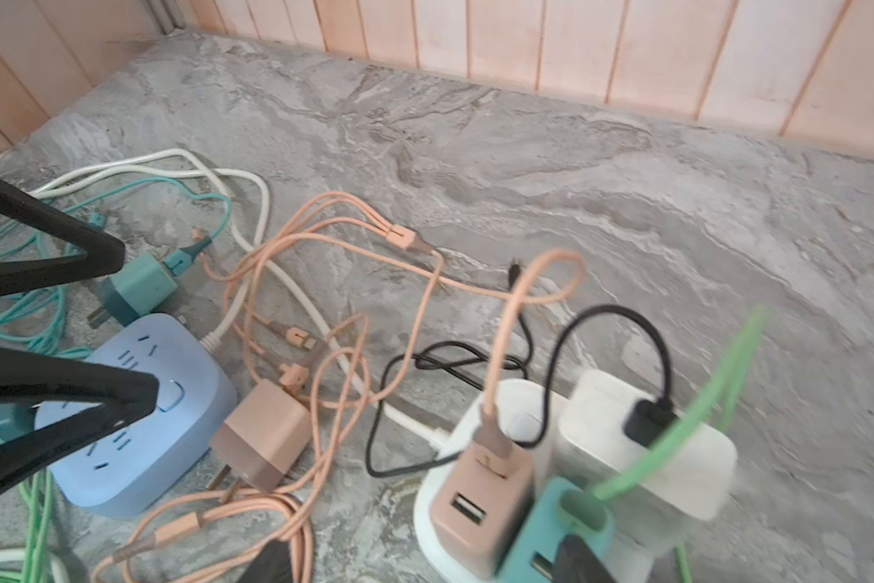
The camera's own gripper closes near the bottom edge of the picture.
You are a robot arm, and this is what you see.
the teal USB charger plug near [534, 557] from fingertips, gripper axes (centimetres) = 4 right, 6 down and 4 forward
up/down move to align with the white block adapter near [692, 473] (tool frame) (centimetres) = 3 down
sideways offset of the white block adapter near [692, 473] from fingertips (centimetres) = 9 right
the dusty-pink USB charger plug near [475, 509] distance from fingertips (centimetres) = 8
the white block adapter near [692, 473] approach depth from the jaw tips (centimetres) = 5
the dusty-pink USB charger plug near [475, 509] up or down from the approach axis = down
